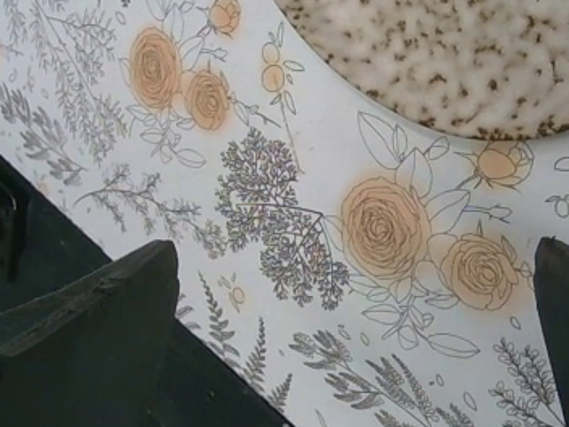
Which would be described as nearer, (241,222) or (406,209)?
(406,209)

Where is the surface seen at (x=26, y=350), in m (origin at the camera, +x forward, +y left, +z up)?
(0.089, 0.033, -0.018)

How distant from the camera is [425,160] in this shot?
0.22 m

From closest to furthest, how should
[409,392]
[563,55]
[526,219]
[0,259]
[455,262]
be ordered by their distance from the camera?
[563,55]
[526,219]
[455,262]
[409,392]
[0,259]

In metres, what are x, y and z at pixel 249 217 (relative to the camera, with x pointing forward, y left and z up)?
(0.286, 0.015, -0.001)

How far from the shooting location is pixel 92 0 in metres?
0.34

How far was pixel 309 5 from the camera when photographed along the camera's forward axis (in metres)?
0.23

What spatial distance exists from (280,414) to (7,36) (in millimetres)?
286

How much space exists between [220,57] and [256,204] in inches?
2.62

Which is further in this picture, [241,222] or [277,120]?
[241,222]

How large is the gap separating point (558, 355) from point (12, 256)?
15.63 inches

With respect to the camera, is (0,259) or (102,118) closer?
(102,118)

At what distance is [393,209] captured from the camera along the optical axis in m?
0.23

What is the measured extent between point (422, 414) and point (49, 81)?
0.28 m

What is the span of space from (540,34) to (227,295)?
18.7cm

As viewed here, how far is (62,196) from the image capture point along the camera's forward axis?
0.40 meters

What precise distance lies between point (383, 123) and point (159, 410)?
0.22 metres

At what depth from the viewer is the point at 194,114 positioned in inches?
11.76

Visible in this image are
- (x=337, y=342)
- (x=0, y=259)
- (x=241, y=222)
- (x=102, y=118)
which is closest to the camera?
(x=337, y=342)

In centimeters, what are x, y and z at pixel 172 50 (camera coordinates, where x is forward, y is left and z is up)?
(30.3, 5.2, 7.7)

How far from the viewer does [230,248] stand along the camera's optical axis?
0.30 metres

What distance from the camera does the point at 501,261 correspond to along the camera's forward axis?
20.6 centimetres

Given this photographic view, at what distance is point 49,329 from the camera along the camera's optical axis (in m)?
0.10
